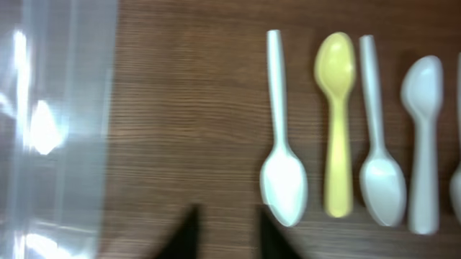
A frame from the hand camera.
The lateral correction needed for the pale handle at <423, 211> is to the right.
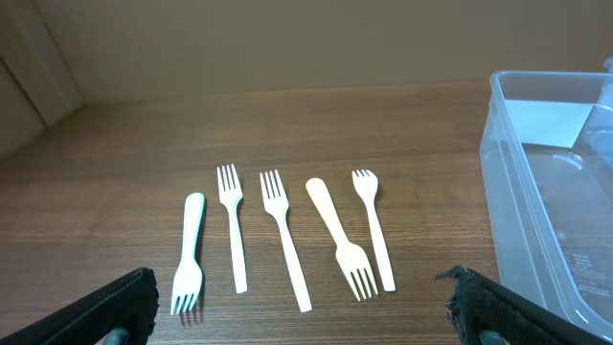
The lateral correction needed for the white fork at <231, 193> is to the left.
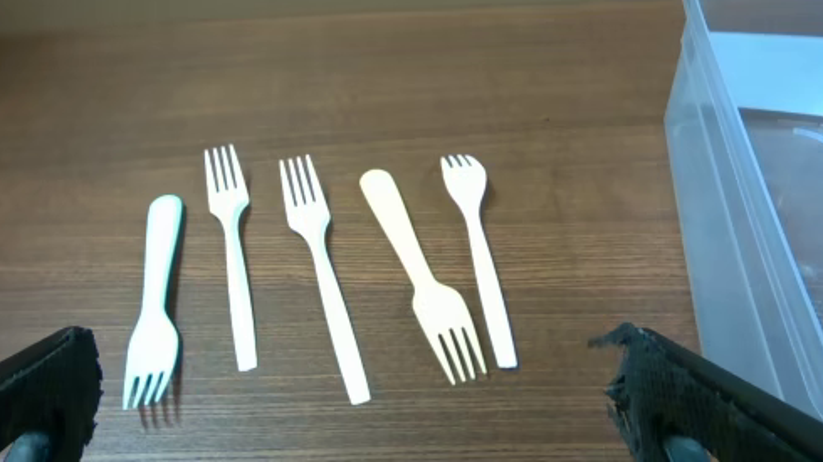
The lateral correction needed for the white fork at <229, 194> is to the left.
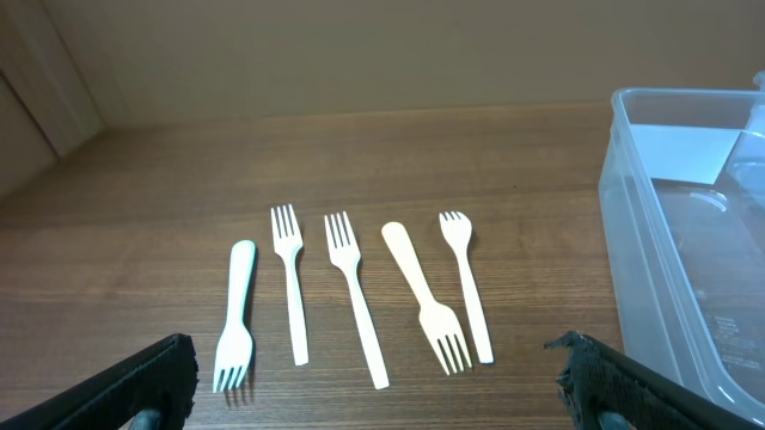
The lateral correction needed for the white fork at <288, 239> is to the left.
